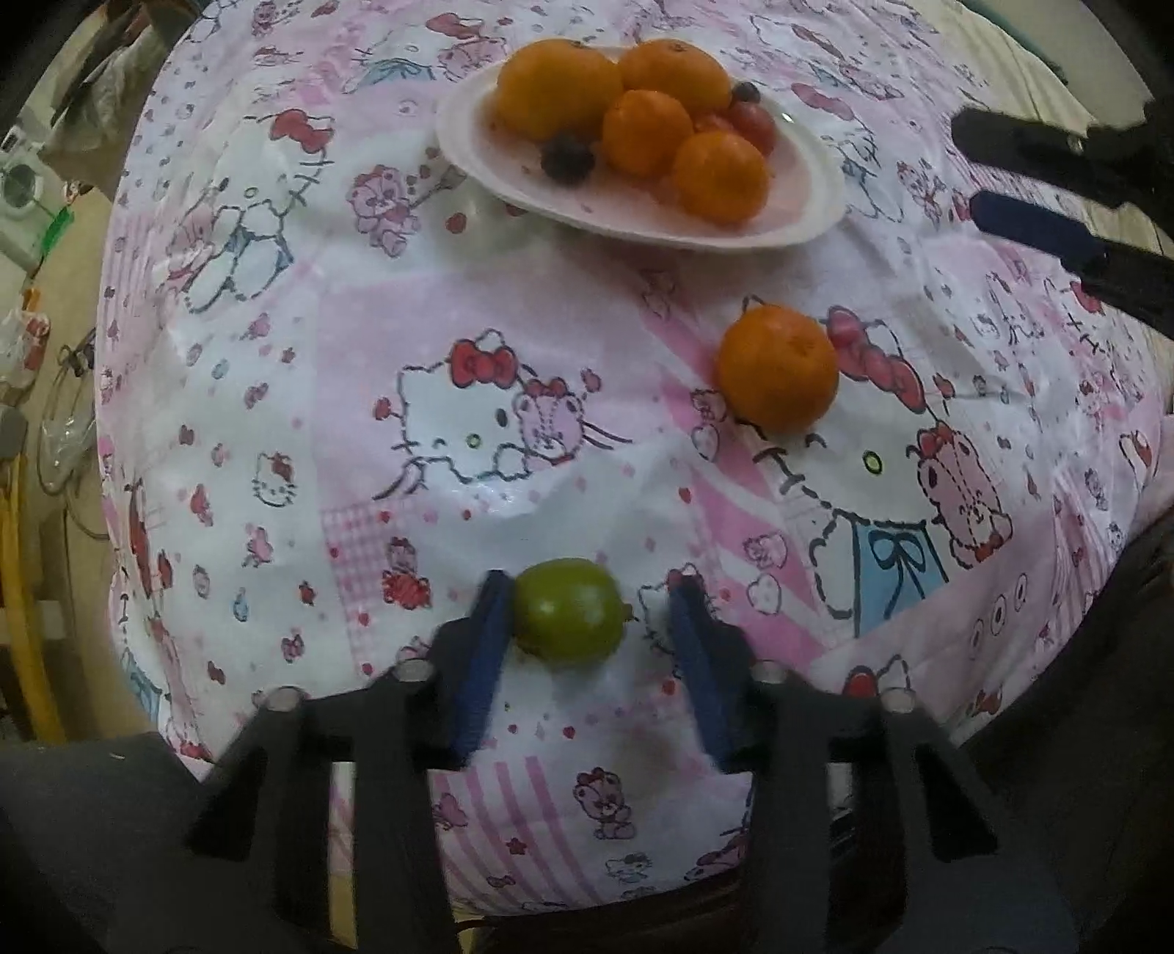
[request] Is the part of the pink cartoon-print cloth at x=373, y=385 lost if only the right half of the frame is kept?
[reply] yes
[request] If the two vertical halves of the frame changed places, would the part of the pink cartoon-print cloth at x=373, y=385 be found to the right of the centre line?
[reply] yes
